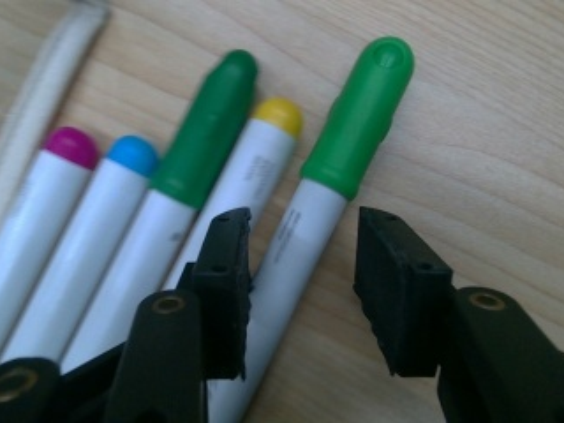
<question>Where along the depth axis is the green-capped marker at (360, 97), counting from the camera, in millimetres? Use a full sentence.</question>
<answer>From where the picture was taken, the green-capped marker at (360, 97) is about 108 millimetres away.</answer>
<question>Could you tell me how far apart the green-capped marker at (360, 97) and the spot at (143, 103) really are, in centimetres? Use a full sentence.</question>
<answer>distance from the green-capped marker at (360, 97) to the spot at (143, 103) is roughly 6.8 centimetres</answer>
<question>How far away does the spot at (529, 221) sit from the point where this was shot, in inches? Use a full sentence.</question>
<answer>The estimated depth of the spot at (529, 221) from the camera is 4.6 inches.</answer>
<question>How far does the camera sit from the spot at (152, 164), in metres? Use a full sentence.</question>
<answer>In this image, the depth of the spot at (152, 164) is roughly 0.111 metres.</answer>
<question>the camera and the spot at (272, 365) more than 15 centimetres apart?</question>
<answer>nope</answer>
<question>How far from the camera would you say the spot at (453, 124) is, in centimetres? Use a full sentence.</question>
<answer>In camera coordinates, the spot at (453, 124) has a depth of 11.8 centimetres.</answer>
